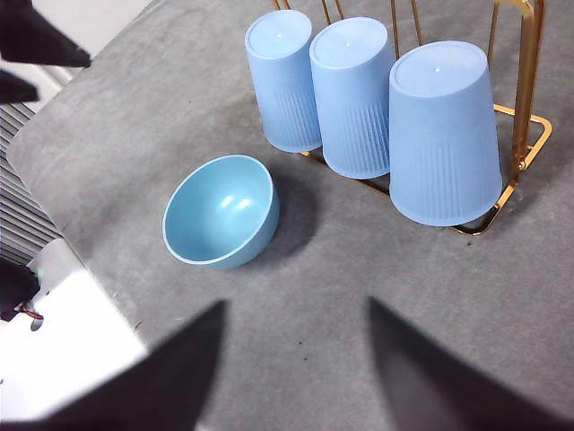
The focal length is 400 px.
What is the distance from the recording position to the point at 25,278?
0.503 m

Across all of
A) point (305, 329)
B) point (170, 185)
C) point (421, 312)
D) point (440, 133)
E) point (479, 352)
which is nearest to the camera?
point (440, 133)

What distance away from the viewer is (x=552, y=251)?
304 mm

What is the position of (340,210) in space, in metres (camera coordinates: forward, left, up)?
(0.395, -0.045, 0.004)

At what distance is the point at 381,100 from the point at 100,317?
14.56 inches

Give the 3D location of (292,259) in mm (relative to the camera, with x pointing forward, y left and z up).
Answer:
(389, 1, -44)

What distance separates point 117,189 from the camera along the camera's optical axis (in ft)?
1.806

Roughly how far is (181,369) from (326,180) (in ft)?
1.138

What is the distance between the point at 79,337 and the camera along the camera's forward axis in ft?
1.454

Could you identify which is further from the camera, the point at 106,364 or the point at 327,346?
the point at 106,364

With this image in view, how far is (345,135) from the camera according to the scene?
32.0 centimetres

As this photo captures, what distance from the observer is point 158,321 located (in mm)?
414

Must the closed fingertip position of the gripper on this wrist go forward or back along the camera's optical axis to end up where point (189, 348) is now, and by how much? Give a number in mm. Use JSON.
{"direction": "back", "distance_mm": 33}

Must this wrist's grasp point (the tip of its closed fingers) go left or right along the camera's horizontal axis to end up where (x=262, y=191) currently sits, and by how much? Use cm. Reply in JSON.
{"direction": "left", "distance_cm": 3.4}

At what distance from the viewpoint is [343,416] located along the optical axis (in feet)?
0.997

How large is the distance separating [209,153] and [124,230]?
14.2 cm

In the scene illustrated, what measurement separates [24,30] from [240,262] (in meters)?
0.244

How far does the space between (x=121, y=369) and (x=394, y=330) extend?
1.252ft

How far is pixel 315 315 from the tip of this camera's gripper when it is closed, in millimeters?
237

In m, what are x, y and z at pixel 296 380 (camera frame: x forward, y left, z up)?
(0.330, -0.002, -0.135)

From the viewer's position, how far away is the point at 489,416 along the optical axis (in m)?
0.066

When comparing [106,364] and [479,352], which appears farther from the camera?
[106,364]

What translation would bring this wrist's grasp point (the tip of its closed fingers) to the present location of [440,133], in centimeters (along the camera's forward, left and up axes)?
(12.2, -8.8, 7.9)

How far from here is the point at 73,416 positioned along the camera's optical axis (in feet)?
0.223

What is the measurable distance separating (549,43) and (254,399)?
43.0 centimetres

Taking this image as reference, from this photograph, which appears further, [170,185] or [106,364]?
[170,185]

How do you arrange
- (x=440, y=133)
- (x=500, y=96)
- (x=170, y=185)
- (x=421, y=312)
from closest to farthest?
(x=440, y=133) < (x=421, y=312) < (x=500, y=96) < (x=170, y=185)
